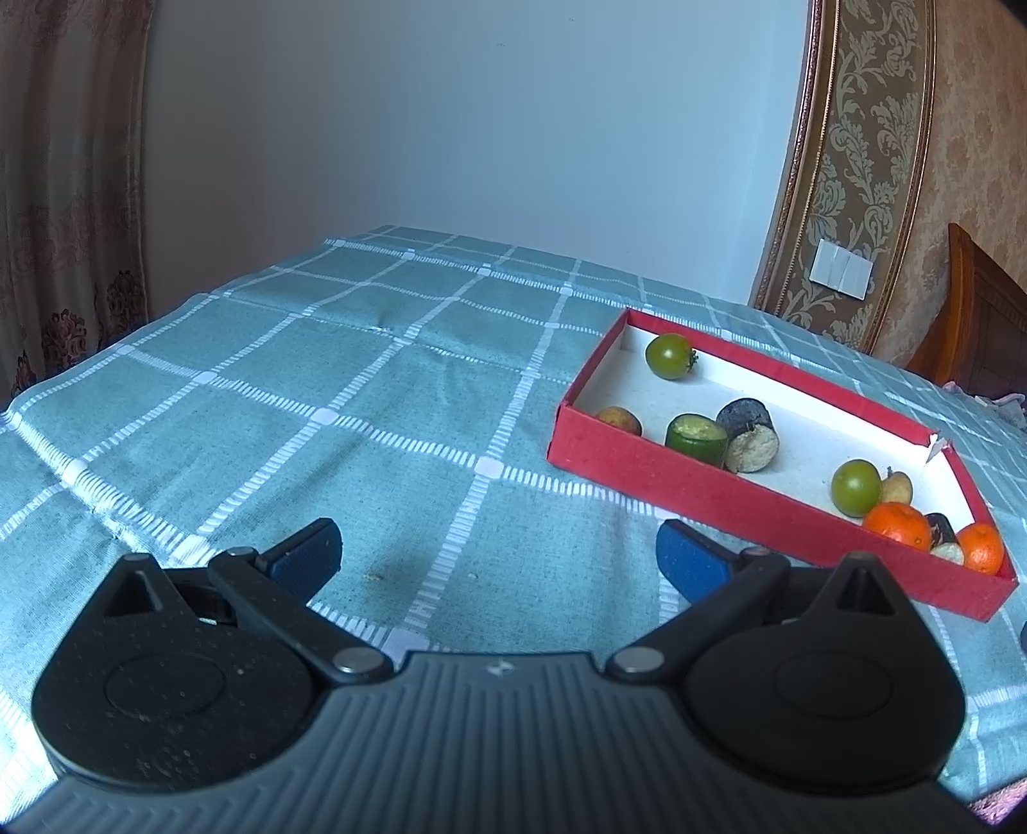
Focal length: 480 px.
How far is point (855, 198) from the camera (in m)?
0.698
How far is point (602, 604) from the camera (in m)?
0.167
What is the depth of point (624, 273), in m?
0.634
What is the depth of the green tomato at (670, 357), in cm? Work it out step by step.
Physical size ≈ 3.4 cm
Endpoints: (658, 336), (682, 376)
Size in pixels = √((682 - 658)² + (376 - 336)²) = 47 px
Distance from the camera = focal length × physical size / size in pixels = 480 × 3.4 / 47 = 34.7 cm
